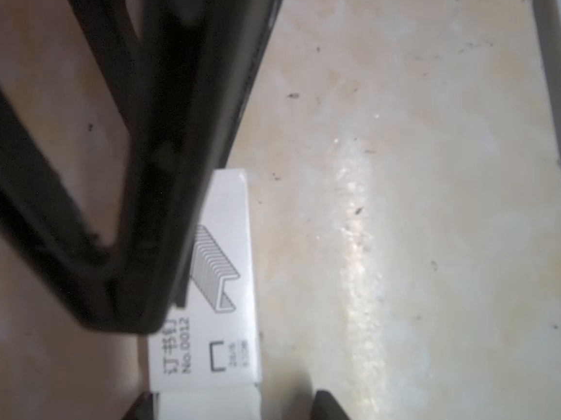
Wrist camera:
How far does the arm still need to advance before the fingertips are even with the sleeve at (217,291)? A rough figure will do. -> Looks like 1 cm.
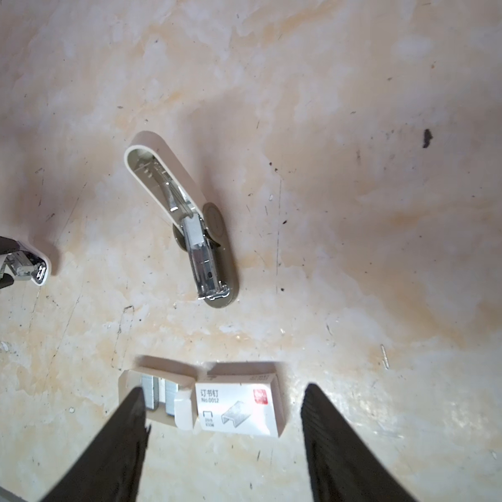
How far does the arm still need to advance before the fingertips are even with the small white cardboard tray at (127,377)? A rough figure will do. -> Looks like 9 cm.
